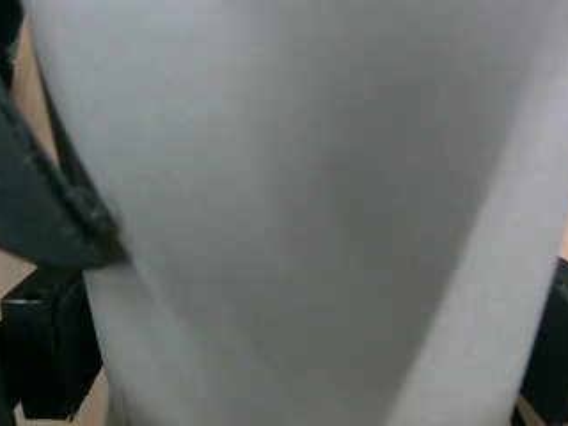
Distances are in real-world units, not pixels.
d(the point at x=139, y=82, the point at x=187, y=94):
0.7 centimetres
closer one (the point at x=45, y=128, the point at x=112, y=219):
the point at x=112, y=219
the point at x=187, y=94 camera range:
4.7 centimetres
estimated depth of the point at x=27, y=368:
6.2 centimetres
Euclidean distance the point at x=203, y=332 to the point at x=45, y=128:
22.1 centimetres
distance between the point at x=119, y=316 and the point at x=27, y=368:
1.9 centimetres
